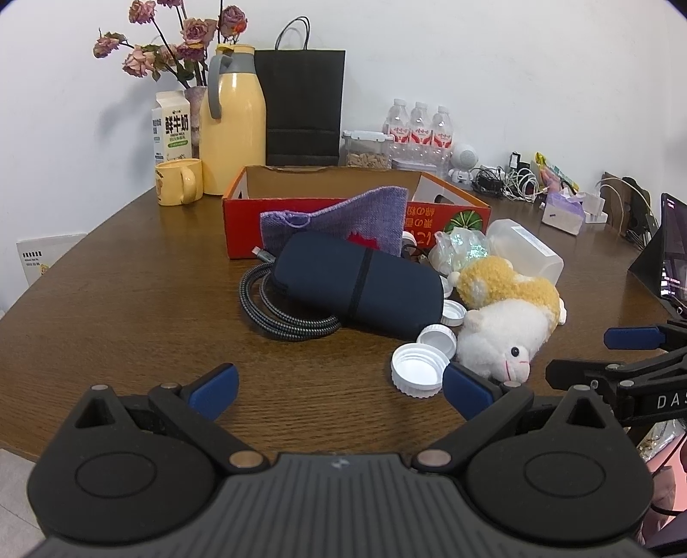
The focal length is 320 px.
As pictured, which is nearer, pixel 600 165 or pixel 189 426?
pixel 189 426

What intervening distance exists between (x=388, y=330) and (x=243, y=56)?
1.936 feet

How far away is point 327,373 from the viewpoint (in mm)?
220

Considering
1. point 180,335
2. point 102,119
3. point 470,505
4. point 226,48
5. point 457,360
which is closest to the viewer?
point 470,505

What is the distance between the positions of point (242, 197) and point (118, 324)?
11.13 inches

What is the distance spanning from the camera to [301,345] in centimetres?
24.4

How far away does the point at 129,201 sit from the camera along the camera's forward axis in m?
0.799

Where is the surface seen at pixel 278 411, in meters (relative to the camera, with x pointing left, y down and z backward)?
(0.040, 0.078, -0.188)

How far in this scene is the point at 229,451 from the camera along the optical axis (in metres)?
0.062

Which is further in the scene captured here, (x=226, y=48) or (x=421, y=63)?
(x=421, y=63)

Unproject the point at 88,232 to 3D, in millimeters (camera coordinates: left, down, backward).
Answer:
(848, -181, -816)

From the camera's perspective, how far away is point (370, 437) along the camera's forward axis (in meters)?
0.176

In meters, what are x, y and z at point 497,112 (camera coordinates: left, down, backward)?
(-0.478, -0.537, -0.803)

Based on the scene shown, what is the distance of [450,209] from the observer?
14.53 inches

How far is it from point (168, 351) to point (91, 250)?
0.295 meters

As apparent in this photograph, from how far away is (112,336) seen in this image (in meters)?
0.226

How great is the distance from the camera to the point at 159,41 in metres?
0.569

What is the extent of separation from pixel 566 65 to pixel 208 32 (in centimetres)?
111.6

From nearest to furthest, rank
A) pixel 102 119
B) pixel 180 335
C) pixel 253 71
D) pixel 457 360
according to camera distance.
pixel 457 360 → pixel 180 335 → pixel 253 71 → pixel 102 119

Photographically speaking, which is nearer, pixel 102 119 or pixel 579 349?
pixel 579 349

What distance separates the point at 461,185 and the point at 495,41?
0.499m

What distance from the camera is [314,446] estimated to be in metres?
0.169

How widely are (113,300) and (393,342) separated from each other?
27.9 centimetres
